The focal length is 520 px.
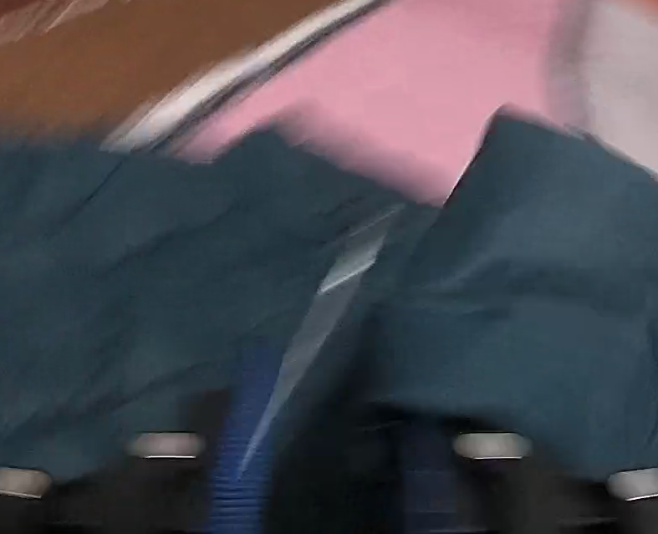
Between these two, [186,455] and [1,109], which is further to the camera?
[1,109]

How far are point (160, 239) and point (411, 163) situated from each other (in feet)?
0.831

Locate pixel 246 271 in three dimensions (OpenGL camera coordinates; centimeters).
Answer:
(-5.0, -0.3, -30.9)

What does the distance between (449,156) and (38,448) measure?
433mm

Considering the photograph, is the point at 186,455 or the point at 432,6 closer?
the point at 186,455

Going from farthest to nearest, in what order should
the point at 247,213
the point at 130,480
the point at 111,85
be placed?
the point at 111,85, the point at 247,213, the point at 130,480

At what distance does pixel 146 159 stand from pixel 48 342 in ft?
0.528

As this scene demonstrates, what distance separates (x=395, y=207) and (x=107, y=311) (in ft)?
0.696

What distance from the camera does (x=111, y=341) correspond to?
25.4 cm

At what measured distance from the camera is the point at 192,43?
0.555m

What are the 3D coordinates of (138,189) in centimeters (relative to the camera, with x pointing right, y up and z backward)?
(-13.0, 5.2, -32.8)

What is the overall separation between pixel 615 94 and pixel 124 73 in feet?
2.955

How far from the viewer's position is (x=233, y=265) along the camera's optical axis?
310 mm

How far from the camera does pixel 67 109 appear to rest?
409 mm

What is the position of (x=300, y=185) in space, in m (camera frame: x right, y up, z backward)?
(-0.020, 0.057, -0.353)

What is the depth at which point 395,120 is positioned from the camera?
0.519 m

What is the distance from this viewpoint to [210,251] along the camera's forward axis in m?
0.313

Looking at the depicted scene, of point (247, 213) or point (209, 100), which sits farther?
point (209, 100)

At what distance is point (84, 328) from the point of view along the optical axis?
0.253m

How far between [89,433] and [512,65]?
831 millimetres

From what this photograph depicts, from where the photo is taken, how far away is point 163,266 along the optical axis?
29.6 centimetres

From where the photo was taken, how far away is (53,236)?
287mm

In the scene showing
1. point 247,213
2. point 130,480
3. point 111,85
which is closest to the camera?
point 130,480
